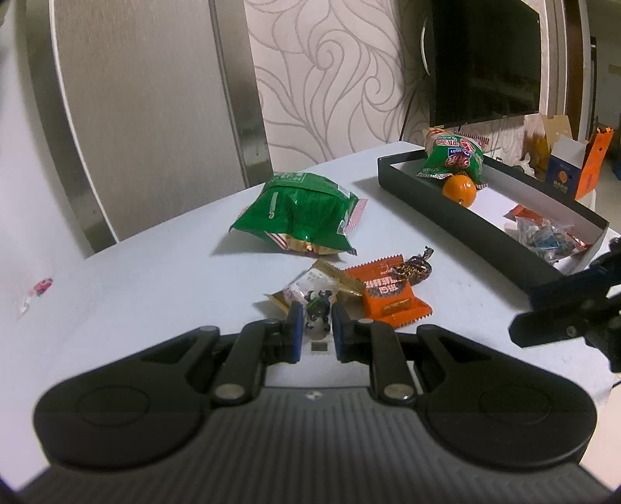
camera range to point 330,225: 28 cm.
proximity winner point 470,25 vs point 235,458: Point 235,458.
est. distance point 162,163 to point 453,69: 74 cm.
point 117,111 depth from viewpoint: 35 cm.
sensor-to-point 547,180 distance: 109 cm.
point 470,25 → point 235,458 length: 97 cm.
